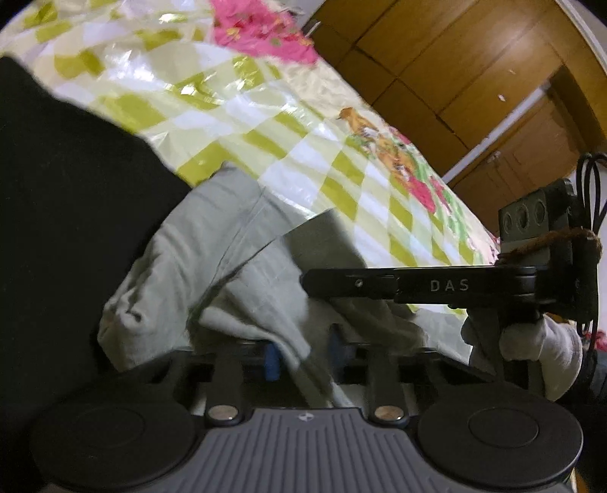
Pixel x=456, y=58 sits 57.7 inches from the camera.
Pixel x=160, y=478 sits 1.4 inches from the camera.
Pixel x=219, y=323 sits 4.5 inches from the camera.
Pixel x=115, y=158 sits 4.9 inches from the camera.
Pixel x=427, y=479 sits 1.5 inches from the camera.
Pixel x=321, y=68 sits 33.8 inches from the camera.
